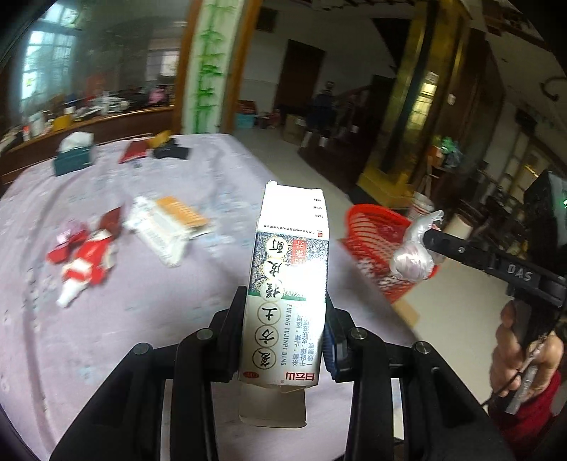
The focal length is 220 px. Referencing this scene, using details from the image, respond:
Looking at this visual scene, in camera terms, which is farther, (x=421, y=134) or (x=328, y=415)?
(x=421, y=134)

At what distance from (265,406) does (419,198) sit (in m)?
2.413

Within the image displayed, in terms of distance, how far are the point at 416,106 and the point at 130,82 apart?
2.022 metres

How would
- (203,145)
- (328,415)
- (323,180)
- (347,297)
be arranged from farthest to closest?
(323,180), (203,145), (347,297), (328,415)

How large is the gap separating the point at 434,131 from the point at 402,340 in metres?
2.106

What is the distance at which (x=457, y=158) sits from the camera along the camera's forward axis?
1.769 m

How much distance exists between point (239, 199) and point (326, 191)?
6.796 ft

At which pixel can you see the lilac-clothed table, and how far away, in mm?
(106, 319), 174 mm

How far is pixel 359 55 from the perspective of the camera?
359.7 cm

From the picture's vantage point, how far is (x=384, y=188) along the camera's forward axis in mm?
1878

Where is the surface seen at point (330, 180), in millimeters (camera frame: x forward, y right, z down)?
(2608, 596, -687)

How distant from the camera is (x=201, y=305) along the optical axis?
0.227m

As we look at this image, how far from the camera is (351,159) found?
8.636ft

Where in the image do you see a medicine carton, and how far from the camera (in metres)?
(289, 269), 0.093 metres

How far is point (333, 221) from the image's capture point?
1.900 meters

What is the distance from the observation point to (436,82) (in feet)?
3.598

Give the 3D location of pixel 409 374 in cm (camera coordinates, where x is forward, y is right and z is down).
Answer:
(6.0, 4.9, 5.3)

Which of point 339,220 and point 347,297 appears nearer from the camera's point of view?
point 347,297

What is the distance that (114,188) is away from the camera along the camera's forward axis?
360mm
